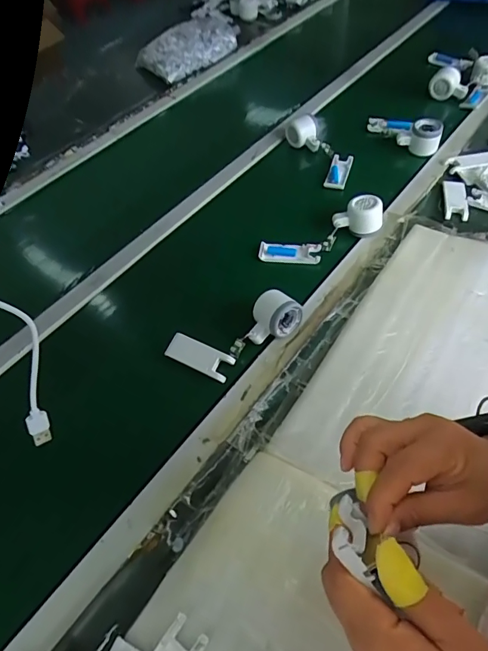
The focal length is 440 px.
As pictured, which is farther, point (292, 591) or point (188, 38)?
point (188, 38)

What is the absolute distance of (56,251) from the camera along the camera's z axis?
3.030 feet

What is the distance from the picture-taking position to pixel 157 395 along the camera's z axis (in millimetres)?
634

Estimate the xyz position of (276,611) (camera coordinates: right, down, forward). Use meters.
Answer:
(0.033, 0.291, 0.447)

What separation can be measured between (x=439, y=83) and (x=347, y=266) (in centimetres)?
59.7

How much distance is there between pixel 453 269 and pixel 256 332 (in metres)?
0.35

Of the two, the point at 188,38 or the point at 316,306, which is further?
the point at 188,38

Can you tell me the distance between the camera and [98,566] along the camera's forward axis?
0.49 meters

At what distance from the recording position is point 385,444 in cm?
29.0

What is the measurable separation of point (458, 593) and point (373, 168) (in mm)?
835

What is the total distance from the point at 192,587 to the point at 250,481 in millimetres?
127

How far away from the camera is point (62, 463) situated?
60.8 cm

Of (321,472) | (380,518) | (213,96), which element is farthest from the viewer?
(213,96)

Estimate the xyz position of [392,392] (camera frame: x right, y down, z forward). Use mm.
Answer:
(199, 89, 588)

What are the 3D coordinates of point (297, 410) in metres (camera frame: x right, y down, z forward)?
(0.071, 0.114, 0.588)

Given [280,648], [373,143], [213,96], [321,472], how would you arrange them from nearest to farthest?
[280,648], [321,472], [373,143], [213,96]

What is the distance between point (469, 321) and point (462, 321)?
0.01 meters

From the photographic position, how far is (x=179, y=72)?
1173mm

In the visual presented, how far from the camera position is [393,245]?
747mm

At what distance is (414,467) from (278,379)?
1.171ft

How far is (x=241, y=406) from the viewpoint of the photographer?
600 mm

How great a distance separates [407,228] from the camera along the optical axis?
78.6 cm

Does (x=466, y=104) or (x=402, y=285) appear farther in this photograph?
(x=466, y=104)
